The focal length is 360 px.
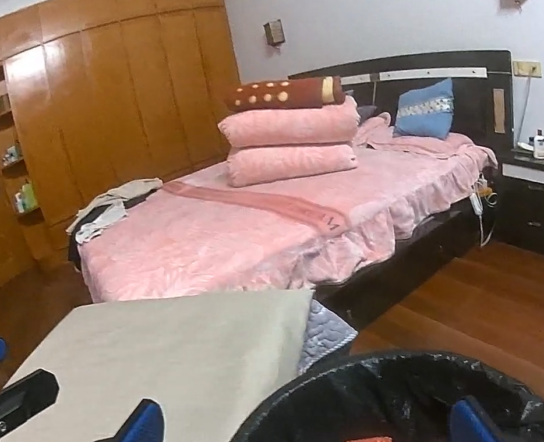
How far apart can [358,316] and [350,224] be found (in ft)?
1.071

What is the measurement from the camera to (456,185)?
146.9cm

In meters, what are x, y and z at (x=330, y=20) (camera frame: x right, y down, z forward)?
(0.410, -1.640, 2.523)

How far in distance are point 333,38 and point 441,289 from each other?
7.060ft

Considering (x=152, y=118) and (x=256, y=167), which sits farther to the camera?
(x=152, y=118)

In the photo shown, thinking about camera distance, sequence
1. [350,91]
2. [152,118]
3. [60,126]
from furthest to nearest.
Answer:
[152,118]
[60,126]
[350,91]

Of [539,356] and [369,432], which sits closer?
[369,432]

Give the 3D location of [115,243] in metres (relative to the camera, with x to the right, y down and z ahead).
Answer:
(-0.631, 0.066, 1.344)

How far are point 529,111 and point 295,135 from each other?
131.6 centimetres

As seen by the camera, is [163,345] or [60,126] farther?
[60,126]

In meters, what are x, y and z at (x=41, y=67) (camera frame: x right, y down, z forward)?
(-2.093, -1.522, 2.565)

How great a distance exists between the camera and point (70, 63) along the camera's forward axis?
271.8 cm

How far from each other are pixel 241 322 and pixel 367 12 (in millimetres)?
2472

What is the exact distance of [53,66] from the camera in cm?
262.6

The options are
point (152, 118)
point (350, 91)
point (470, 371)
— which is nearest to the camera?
point (470, 371)

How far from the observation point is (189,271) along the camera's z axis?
0.934 meters

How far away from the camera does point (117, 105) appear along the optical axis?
121.85 inches

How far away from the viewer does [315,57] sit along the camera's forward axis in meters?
2.811

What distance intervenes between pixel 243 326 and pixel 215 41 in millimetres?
3718

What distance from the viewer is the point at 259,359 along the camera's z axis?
0.476 metres

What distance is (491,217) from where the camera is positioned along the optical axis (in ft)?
5.224

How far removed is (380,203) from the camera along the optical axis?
3.979 feet

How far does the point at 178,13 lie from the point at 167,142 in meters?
1.428
